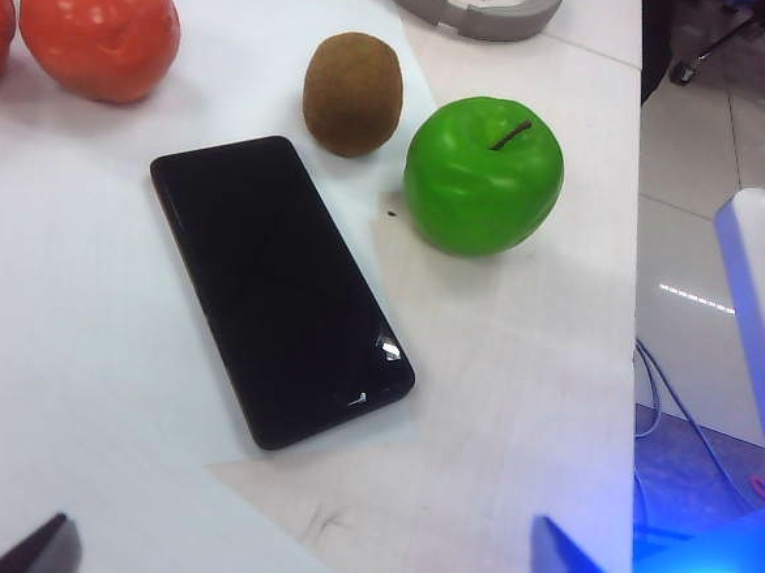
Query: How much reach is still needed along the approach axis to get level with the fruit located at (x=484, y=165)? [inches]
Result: 8.3 inches
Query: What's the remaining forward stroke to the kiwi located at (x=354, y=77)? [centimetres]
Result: 27.0 centimetres
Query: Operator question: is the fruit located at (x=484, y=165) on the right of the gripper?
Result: Yes
